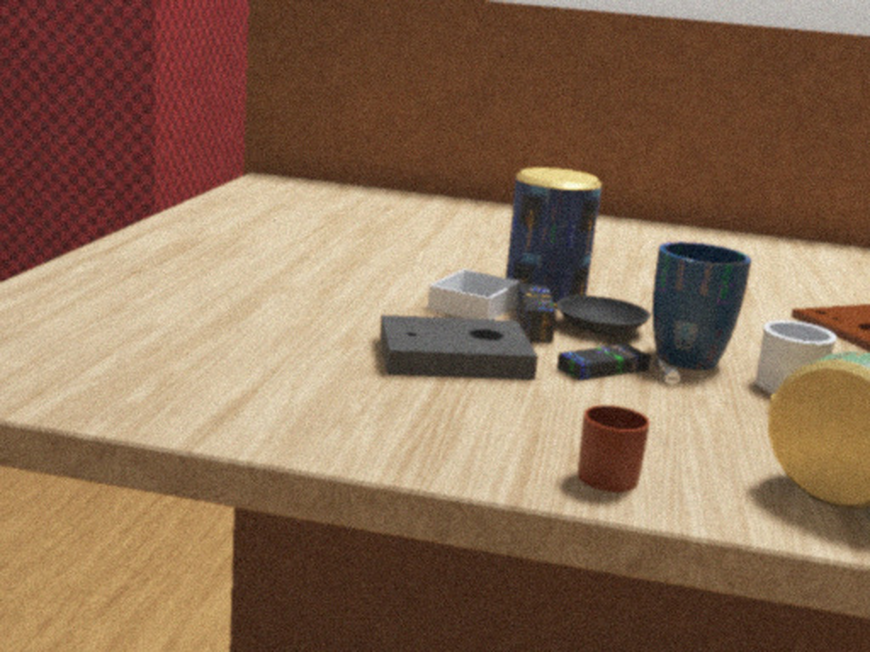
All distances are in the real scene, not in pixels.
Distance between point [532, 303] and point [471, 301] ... 0.056 metres
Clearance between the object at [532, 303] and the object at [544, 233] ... 0.023 metres
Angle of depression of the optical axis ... 18°
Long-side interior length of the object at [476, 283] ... 0.064 metres
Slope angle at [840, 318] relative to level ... 1°
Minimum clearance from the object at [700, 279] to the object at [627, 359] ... 0.022 metres
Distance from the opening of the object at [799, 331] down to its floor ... 0.040 metres
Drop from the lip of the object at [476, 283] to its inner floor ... 0.020 metres
